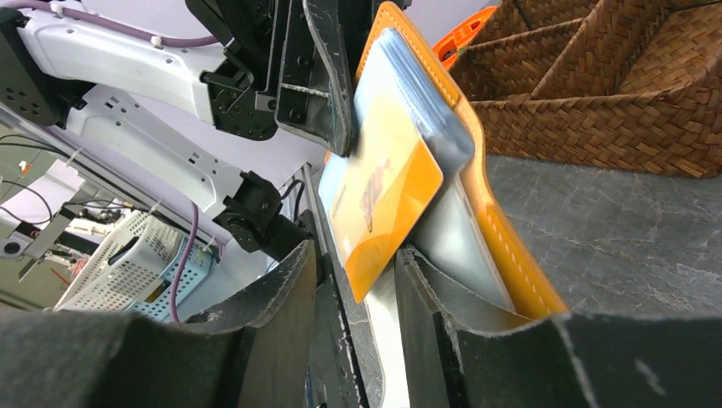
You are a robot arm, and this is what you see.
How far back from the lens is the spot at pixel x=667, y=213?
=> 248 mm
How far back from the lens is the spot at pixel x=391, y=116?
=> 135 mm
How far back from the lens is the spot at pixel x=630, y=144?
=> 259 mm
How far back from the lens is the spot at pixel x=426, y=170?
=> 115 mm
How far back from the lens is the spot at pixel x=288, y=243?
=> 540 mm
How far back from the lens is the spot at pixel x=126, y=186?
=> 760 mm
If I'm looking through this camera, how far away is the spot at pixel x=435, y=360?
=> 68 mm
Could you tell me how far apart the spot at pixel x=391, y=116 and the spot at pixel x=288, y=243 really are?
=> 430 mm
